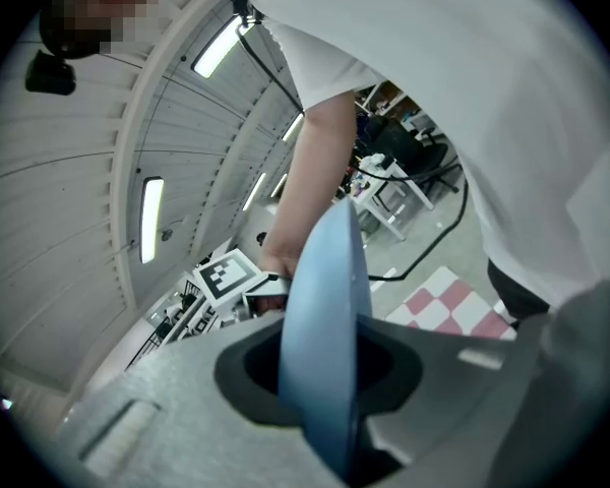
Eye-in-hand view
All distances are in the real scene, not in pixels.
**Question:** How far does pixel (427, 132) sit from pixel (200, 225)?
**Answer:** 4.27 meters

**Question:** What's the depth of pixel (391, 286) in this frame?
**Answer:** 1.51 meters

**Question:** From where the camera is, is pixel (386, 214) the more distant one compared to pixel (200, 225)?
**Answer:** no

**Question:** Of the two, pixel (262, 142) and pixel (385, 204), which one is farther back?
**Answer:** pixel (262, 142)

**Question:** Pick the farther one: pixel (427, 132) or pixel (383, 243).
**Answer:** pixel (383, 243)

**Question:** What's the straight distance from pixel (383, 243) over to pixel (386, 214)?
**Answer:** 0.61 meters

